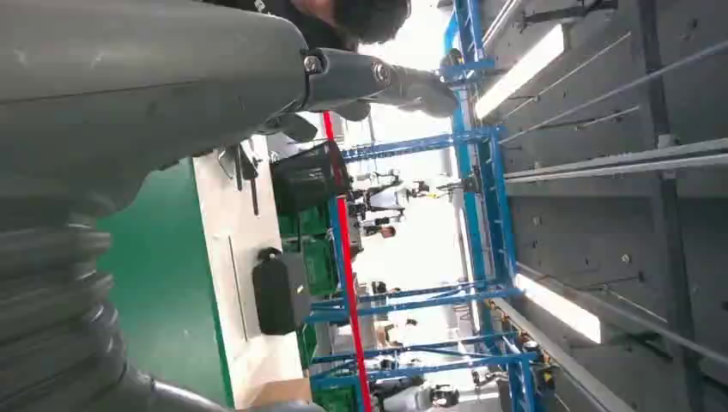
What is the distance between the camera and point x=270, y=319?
Looks like 98.0cm.
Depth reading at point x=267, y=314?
It's roughly 98.1cm from the lens.
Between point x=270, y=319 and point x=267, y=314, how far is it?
I'd say 1.6cm.
